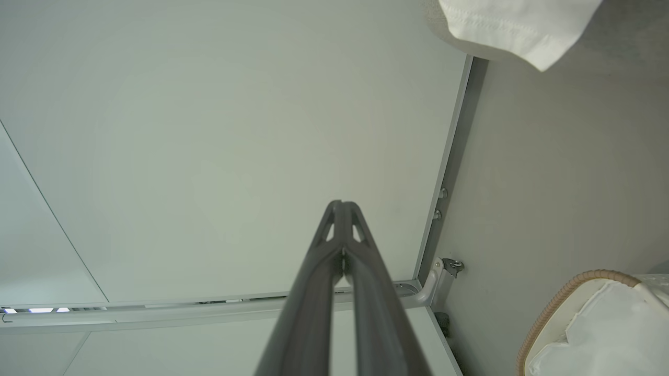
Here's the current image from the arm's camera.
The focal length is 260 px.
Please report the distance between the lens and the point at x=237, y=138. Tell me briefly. The camera is 672 mm from the point at x=237, y=138.
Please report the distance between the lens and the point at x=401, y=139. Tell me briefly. The camera is 723 mm from the point at x=401, y=139.
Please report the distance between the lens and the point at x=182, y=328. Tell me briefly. The camera is 806 mm from the point at x=182, y=328.
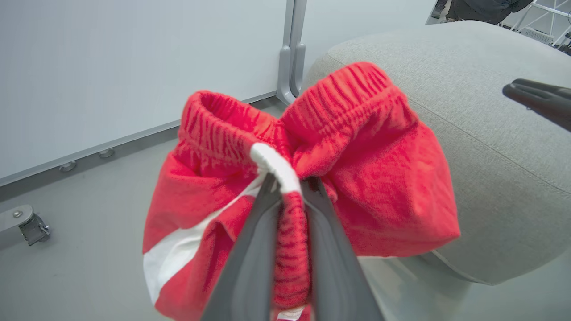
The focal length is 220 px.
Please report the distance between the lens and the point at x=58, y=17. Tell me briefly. The camera is 350 mm from the point at x=58, y=17.
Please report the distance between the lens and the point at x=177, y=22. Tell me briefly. The camera is 475 mm from the point at x=177, y=22.
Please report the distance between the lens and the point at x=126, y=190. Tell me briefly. The camera is 536 mm from the point at x=126, y=190.
